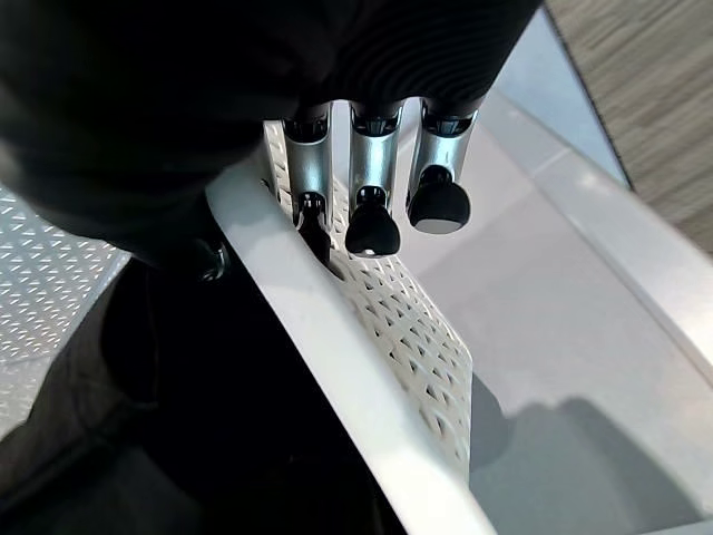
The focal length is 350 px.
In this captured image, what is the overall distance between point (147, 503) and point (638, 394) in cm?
18.6

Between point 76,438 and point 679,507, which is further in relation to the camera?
point 679,507

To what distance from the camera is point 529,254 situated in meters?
0.220

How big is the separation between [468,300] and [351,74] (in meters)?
0.191

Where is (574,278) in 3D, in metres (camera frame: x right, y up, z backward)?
(0.128, 0.003, -0.192)

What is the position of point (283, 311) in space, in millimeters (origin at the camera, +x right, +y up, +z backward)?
(-13, -6, -84)

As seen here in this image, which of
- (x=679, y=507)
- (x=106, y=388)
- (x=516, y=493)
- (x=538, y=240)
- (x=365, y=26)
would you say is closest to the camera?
(x=365, y=26)

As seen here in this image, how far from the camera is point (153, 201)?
7.6cm

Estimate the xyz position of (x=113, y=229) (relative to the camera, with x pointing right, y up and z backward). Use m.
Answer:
(-0.052, 0.013, -0.082)

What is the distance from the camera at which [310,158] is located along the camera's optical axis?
10.7cm

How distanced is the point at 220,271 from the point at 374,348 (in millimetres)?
48

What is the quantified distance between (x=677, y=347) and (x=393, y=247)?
136 millimetres

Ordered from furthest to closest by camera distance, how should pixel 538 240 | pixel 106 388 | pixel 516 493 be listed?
pixel 538 240 > pixel 516 493 > pixel 106 388

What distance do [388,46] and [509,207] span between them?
0.214 metres

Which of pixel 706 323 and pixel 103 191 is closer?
pixel 103 191

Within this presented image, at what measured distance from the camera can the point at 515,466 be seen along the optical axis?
0.171m

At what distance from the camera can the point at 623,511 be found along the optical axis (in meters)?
0.140

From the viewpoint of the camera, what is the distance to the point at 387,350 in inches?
4.09

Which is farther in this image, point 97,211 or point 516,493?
point 516,493

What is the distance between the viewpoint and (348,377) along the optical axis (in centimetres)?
7.9

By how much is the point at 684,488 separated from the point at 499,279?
0.421 ft

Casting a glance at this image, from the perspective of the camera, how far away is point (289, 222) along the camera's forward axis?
0.088m

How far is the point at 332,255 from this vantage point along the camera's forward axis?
0.114 metres
